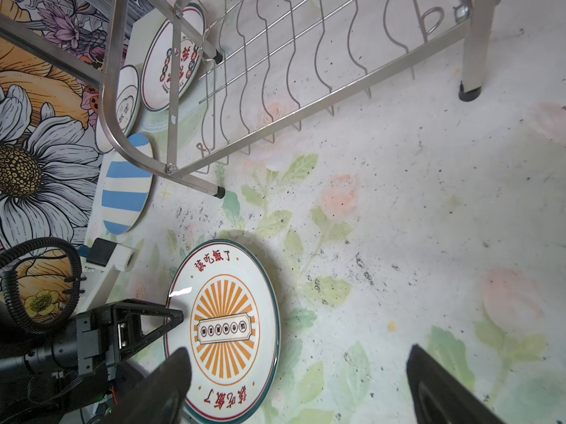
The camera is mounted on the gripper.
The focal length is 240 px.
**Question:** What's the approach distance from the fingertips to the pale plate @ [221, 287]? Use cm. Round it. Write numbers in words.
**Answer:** nineteen centimetres

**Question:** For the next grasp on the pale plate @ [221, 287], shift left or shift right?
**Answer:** left

